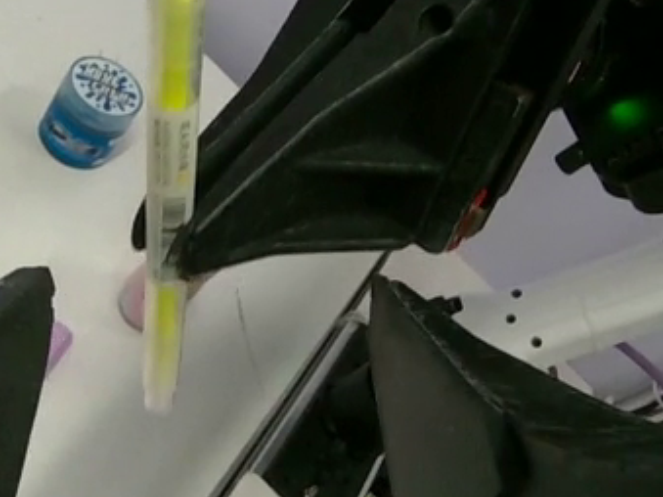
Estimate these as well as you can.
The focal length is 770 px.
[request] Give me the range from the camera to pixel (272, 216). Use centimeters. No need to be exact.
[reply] 18
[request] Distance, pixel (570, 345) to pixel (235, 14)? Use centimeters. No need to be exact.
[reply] 50
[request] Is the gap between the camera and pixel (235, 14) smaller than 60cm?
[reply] no
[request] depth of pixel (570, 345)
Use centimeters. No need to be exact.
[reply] 52
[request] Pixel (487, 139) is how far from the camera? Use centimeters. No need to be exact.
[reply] 21
